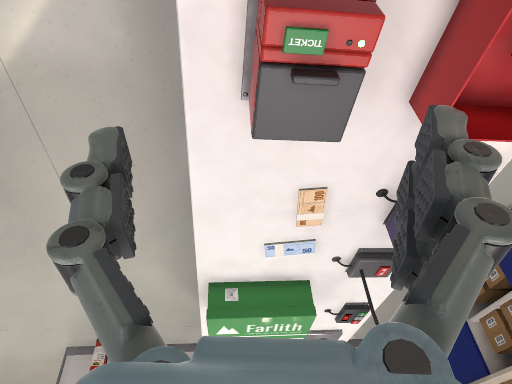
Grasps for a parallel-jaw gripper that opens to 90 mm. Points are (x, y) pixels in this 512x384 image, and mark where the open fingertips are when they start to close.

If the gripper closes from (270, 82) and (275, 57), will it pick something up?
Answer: No

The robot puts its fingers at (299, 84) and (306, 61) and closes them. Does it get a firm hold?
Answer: Yes

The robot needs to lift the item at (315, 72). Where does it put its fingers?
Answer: [[284, 66], [342, 81]]

